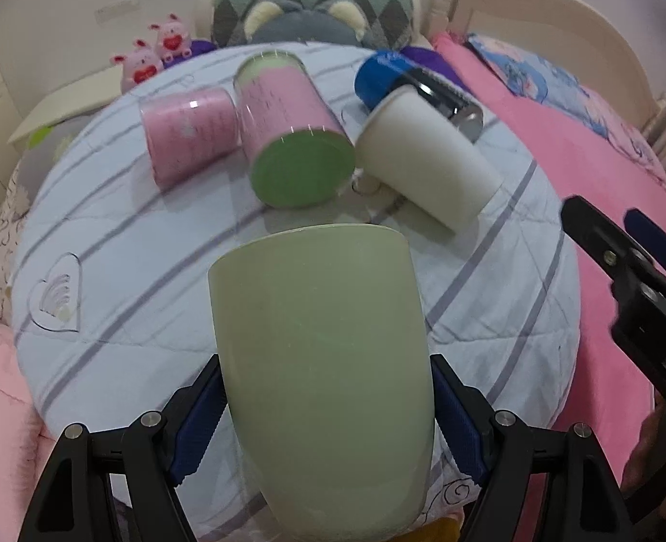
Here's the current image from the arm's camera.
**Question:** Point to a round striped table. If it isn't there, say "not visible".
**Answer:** column 140, row 271

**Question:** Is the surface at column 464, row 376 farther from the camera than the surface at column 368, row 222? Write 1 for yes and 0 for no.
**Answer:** 0

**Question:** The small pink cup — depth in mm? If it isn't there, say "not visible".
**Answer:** 167 mm

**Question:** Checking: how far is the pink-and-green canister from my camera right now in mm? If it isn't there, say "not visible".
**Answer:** 146 mm

